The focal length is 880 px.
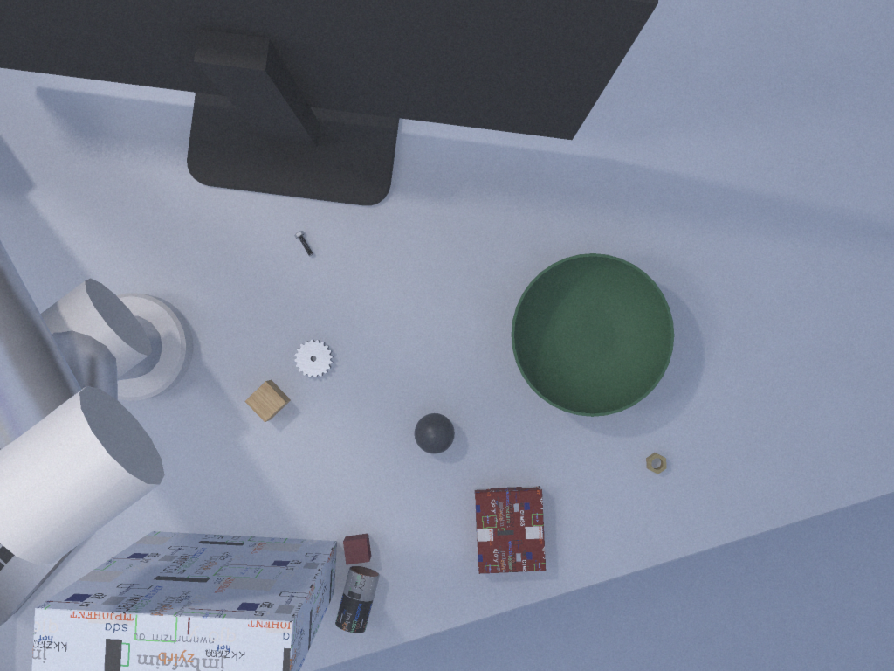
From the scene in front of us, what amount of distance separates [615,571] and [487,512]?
15.8 centimetres

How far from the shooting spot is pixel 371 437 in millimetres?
952

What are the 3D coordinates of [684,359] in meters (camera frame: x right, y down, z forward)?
(0.257, 0.026, 0.952)

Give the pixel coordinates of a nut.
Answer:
[662,466]

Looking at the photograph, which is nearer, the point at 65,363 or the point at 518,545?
the point at 65,363

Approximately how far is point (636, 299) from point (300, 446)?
0.391m

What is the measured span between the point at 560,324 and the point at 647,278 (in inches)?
4.27

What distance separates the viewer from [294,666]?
0.698m

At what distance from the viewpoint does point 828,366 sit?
37.50 inches

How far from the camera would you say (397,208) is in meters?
0.953

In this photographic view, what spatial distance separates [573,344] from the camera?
94.8 centimetres

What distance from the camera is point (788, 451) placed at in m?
0.952

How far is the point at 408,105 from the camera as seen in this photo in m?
0.825

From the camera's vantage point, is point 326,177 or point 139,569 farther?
point 326,177

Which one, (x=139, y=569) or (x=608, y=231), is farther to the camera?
(x=608, y=231)

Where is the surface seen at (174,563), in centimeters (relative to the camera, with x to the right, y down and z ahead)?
(-25.5, 21.4, 82.5)

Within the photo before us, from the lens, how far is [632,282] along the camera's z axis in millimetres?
921

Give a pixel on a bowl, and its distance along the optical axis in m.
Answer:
[592, 335], 0.949 m

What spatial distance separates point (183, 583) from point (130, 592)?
0.160 feet
